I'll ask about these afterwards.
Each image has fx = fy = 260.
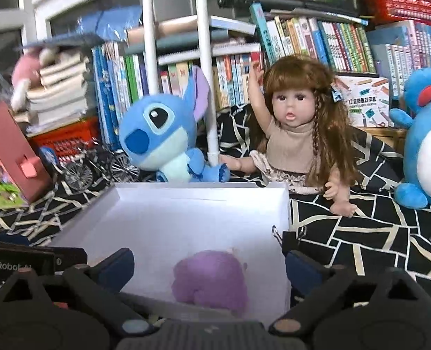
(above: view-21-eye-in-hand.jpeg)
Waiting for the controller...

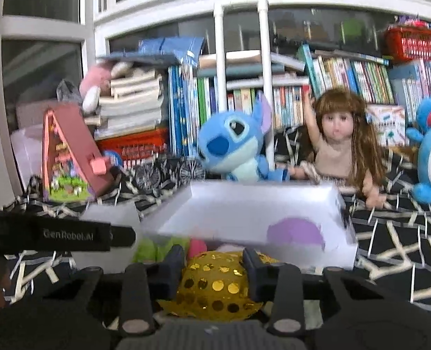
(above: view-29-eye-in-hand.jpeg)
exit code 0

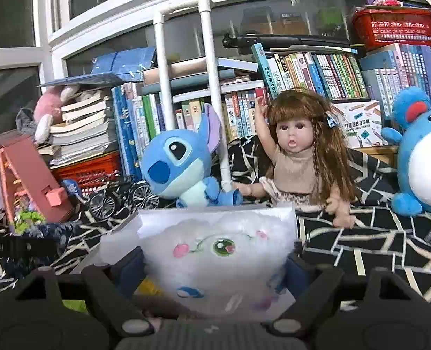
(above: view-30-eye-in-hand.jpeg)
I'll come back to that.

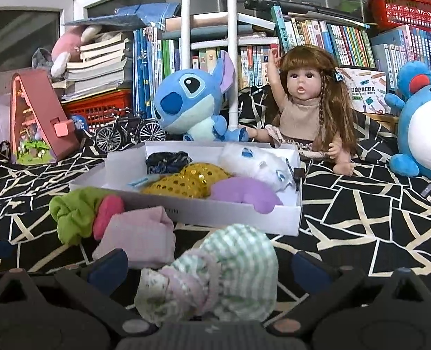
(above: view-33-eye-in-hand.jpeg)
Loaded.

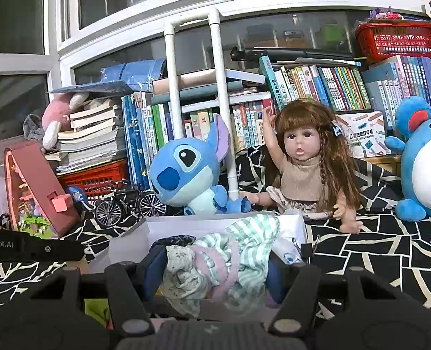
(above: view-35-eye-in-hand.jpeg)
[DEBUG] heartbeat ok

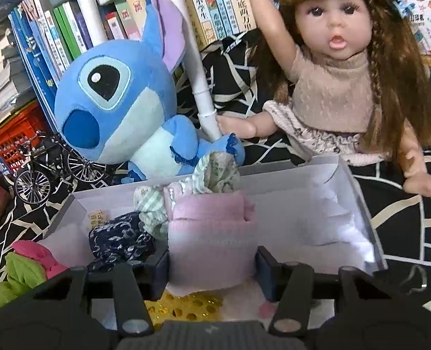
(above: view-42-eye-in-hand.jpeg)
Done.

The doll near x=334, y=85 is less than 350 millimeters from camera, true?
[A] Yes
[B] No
[A] Yes
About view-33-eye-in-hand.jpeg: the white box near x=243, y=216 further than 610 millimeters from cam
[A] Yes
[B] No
[B] No
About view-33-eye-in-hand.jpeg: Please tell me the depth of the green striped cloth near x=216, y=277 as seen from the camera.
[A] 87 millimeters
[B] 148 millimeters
[B] 148 millimeters
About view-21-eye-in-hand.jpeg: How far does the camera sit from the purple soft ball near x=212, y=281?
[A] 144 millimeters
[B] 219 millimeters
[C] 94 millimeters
[B] 219 millimeters
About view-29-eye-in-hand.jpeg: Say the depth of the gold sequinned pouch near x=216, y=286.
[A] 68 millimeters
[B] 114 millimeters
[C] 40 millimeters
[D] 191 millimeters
[B] 114 millimeters
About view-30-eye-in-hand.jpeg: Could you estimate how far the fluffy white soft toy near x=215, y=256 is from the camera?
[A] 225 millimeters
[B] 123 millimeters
[B] 123 millimeters
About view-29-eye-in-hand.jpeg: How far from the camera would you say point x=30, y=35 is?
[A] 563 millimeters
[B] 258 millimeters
[A] 563 millimeters
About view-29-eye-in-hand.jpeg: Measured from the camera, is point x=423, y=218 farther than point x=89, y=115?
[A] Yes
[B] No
[B] No
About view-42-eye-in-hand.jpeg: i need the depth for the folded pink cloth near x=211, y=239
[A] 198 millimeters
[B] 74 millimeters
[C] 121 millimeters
[C] 121 millimeters
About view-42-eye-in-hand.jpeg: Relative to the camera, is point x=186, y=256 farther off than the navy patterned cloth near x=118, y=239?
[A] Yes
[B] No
[B] No
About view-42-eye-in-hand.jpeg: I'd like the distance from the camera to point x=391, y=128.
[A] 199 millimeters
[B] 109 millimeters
[A] 199 millimeters
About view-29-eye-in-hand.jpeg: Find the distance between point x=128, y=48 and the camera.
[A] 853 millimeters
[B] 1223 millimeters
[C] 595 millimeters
[A] 853 millimeters
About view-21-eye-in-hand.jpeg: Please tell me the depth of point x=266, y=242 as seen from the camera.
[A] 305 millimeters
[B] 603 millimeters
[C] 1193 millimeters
[A] 305 millimeters
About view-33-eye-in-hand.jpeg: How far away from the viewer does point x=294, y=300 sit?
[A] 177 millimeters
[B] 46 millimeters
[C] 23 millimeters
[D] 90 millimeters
[A] 177 millimeters
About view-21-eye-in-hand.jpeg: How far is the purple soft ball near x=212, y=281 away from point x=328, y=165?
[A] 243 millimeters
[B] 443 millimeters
[A] 243 millimeters
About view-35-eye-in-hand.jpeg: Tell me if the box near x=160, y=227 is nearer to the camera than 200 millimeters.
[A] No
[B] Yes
[A] No
